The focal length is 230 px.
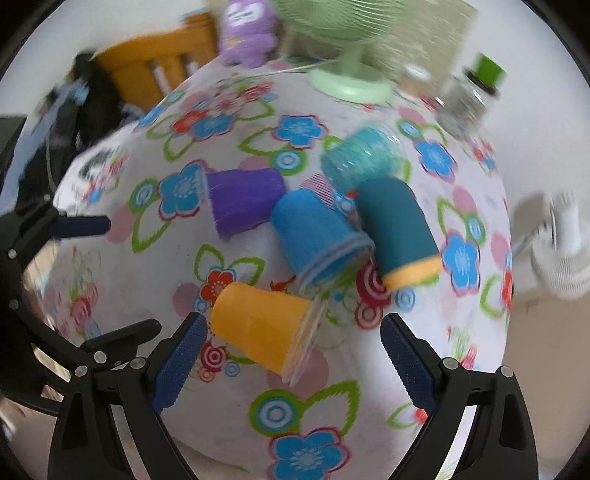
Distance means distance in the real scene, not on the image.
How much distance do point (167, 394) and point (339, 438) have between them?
0.20 metres

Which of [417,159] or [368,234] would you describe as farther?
[417,159]

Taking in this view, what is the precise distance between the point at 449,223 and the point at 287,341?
25.9 cm

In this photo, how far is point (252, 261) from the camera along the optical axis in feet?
0.76

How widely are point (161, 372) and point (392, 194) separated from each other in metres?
0.23

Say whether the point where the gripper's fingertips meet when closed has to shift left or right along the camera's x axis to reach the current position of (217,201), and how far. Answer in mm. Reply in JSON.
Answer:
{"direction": "left", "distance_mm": 65}

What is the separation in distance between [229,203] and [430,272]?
0.612ft

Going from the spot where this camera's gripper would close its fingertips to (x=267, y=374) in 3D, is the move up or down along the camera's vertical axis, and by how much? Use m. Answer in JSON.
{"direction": "down", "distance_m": 0.081}

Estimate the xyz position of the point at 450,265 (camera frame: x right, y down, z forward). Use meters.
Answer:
(0.195, 0.016, 0.233)

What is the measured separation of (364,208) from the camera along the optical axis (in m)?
0.22

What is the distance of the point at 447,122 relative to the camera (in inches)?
11.87

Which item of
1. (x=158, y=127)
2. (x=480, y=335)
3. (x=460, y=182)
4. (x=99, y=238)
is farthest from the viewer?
(x=158, y=127)

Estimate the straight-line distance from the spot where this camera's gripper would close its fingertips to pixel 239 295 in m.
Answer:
0.06

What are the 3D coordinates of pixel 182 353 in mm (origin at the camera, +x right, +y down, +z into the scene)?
(-48, 43, 83)

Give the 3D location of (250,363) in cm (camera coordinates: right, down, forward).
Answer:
(-4.1, 10.7, 20.0)

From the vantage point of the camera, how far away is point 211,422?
0.18 m

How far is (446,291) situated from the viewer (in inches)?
8.75

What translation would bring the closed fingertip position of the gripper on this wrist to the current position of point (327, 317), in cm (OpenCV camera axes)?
(3.2, 2.7, 8.6)

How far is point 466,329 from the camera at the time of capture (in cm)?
20.7

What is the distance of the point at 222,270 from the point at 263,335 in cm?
10.3

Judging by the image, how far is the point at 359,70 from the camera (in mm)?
326

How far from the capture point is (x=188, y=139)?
29.3 cm

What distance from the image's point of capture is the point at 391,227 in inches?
7.66

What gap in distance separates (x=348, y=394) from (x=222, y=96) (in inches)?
19.17

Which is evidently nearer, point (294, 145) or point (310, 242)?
point (310, 242)

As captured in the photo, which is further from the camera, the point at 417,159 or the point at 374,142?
the point at 417,159

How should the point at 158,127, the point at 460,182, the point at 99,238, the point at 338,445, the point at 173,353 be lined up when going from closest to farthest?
the point at 173,353 < the point at 338,445 < the point at 99,238 < the point at 460,182 < the point at 158,127
